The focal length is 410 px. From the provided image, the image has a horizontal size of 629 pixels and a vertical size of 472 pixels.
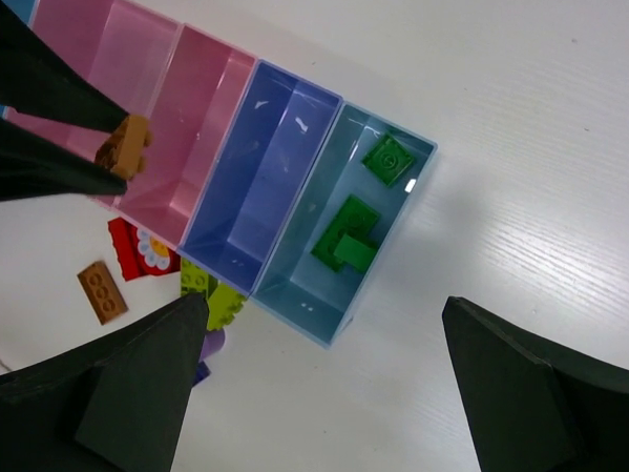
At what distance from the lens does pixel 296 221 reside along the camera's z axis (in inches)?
12.91

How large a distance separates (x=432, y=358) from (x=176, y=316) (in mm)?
284

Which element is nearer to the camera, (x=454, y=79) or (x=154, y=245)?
(x=454, y=79)

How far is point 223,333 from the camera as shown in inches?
16.37

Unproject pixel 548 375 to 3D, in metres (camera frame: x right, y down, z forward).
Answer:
(0.046, 0.027, 0.077)

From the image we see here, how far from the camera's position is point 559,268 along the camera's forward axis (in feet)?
1.043

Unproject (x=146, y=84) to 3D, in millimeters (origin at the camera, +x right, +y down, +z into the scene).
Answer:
(-171, -154, 429)

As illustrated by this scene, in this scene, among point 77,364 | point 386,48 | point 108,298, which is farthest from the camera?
point 108,298

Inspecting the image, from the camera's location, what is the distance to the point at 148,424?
103 mm

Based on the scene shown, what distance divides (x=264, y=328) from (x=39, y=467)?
0.343 meters

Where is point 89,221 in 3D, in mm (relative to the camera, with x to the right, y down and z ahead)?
(-249, -16, 466)

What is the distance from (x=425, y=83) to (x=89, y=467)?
0.343m

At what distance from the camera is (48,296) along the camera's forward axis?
492mm

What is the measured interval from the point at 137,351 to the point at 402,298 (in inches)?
11.38

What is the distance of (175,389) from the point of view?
0.120 metres

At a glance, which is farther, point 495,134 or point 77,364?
point 495,134

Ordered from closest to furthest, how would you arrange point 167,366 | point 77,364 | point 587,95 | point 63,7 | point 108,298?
point 77,364 → point 167,366 → point 587,95 → point 63,7 → point 108,298

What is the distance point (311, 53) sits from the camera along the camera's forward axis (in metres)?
0.373

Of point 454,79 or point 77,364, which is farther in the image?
point 454,79

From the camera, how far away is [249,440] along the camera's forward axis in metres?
0.418

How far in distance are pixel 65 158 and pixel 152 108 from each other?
162 millimetres

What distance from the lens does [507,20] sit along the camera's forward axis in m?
0.320

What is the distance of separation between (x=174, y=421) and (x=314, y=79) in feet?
1.058
